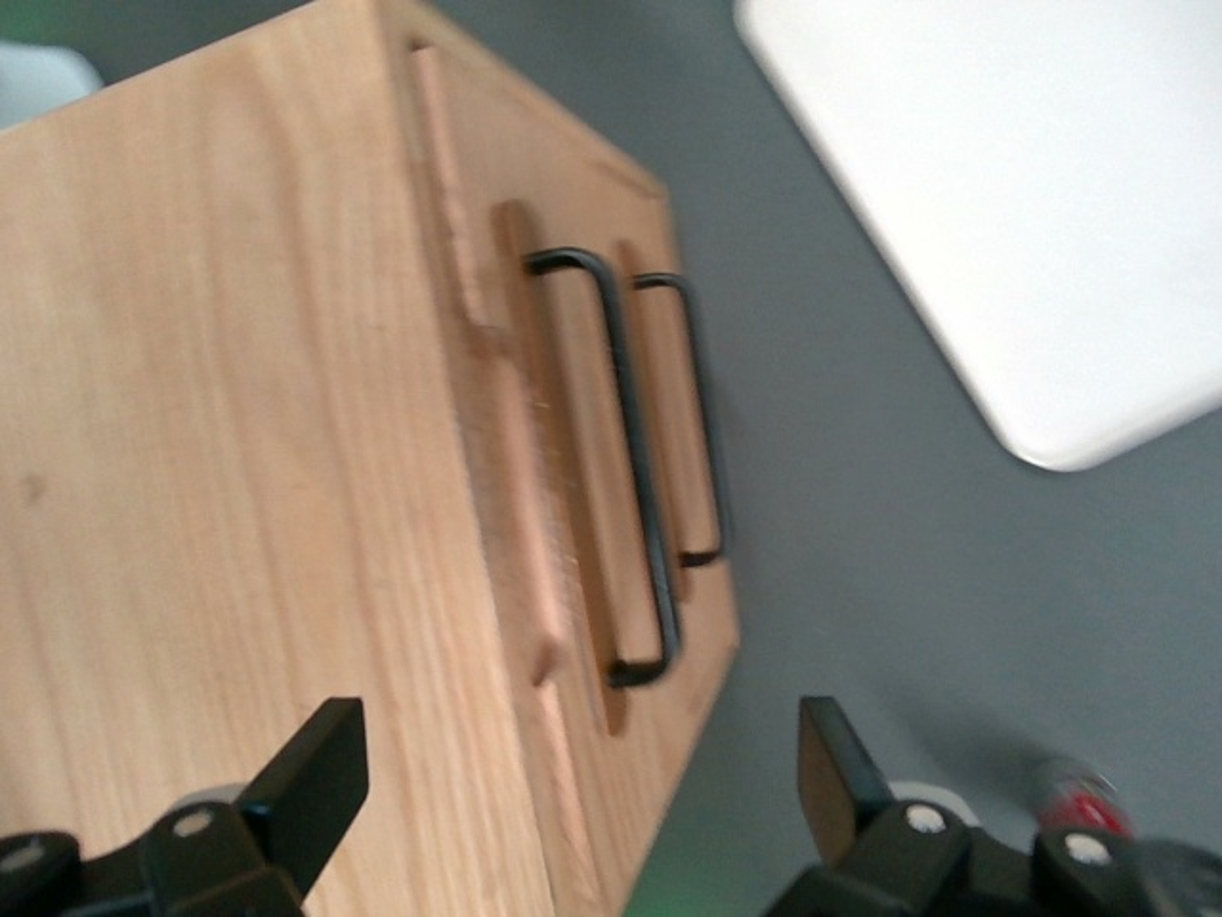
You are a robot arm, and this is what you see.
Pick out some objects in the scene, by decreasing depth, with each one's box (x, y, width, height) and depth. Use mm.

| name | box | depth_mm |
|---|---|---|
| red bottle | [1031, 758, 101, 79] | 484 |
| white plastic board | [737, 0, 485, 470] | 449 |
| wooden cabinet | [0, 0, 737, 917] | 235 |

